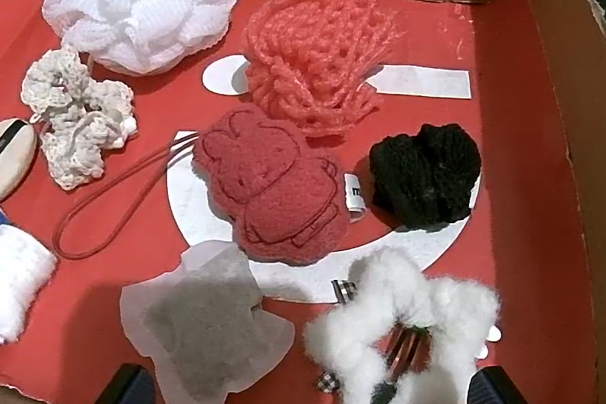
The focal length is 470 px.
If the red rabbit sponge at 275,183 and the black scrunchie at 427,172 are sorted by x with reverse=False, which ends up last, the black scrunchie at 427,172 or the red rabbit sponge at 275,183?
the black scrunchie
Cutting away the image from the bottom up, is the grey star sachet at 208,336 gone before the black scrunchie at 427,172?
yes
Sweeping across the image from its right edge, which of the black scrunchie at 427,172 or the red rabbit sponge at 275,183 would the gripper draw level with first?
the black scrunchie
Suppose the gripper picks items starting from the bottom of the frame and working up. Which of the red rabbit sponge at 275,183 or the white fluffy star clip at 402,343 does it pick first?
the white fluffy star clip
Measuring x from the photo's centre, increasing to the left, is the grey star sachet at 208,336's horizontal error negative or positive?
positive
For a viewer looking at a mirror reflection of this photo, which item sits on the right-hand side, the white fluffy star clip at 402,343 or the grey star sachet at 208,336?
the grey star sachet
